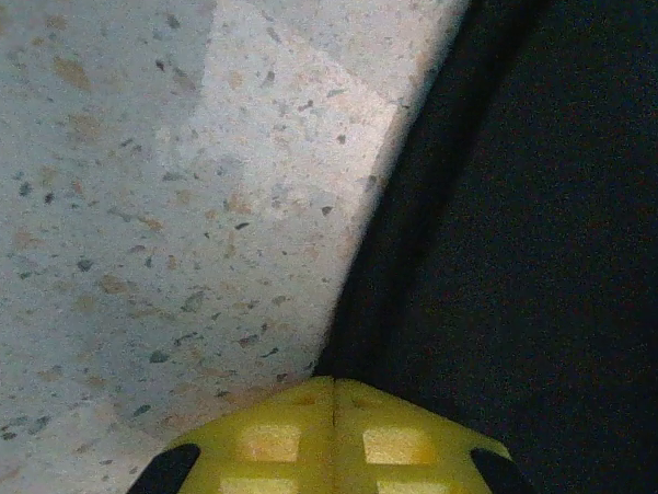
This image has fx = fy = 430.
Operator: Which one's nearer, the spot at pixel 142,271 or the spot at pixel 635,440?
Robot: The spot at pixel 142,271
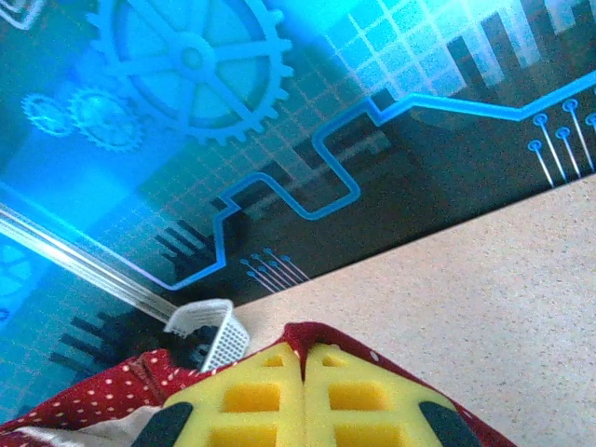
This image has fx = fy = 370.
Operator: Which one's nearer, the spot at pixel 365,235 or the spot at pixel 253,36?
Robot: The spot at pixel 253,36
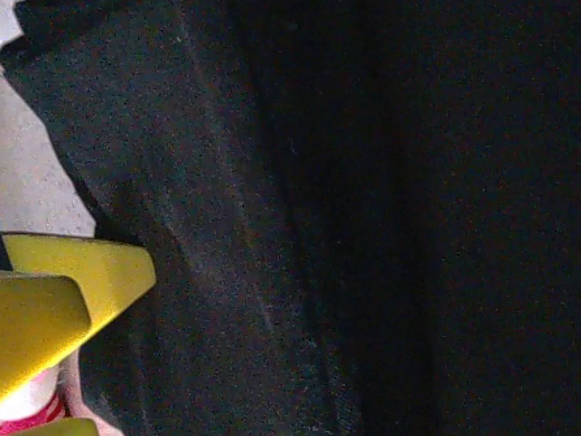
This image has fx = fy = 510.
Operator: Which one's nearer, the spot at pixel 61,353 or the spot at pixel 132,286?
Robot: The spot at pixel 61,353
